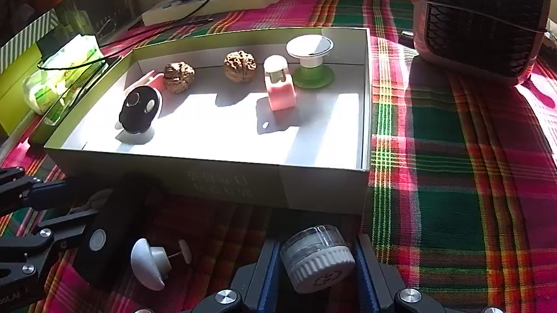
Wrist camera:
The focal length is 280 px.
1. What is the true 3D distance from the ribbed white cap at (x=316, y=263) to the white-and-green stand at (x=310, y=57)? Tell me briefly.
Somewhere around 5.5 inches.
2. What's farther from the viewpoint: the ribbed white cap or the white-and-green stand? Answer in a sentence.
The white-and-green stand sits farther back.
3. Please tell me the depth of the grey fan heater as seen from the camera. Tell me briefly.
About 6.2 inches.
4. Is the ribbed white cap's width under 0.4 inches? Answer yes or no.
no
